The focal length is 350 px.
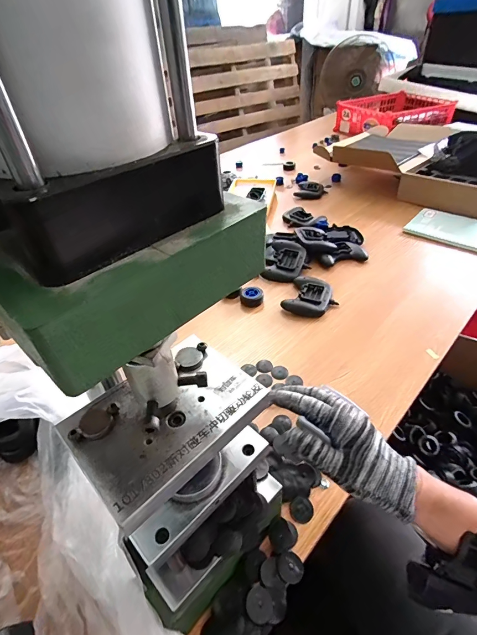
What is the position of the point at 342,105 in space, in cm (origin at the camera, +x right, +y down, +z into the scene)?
(59.2, -120.6, 196.1)

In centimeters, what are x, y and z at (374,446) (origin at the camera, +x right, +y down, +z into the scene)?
(12.6, 12.0, 32.3)

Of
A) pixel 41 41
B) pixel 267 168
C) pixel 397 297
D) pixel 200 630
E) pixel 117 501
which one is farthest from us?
pixel 267 168

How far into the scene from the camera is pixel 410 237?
104.1 cm

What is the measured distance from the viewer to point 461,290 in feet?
2.849

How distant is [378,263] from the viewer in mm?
957

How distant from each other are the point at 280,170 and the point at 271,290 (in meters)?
0.937

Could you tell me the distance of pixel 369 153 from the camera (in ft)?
4.107

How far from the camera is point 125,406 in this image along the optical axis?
282mm

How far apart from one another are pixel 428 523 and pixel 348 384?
1.012ft

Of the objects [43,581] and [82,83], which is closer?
[82,83]

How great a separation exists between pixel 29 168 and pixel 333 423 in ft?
1.019

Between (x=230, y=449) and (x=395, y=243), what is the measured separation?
2.975ft

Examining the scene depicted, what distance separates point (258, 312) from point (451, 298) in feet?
1.584

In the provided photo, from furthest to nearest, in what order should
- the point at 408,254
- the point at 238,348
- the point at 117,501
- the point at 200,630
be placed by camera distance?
the point at 408,254, the point at 238,348, the point at 200,630, the point at 117,501

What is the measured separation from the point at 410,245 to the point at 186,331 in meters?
0.715

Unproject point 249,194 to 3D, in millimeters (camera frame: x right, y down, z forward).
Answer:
(41, -444, 1253)

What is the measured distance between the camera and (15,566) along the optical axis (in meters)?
0.402

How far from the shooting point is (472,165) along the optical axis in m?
1.235

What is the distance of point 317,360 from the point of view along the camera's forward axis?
658 millimetres

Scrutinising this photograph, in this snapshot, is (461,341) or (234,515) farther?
(461,341)

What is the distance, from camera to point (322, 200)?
51.96 inches

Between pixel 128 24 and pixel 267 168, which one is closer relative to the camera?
pixel 128 24
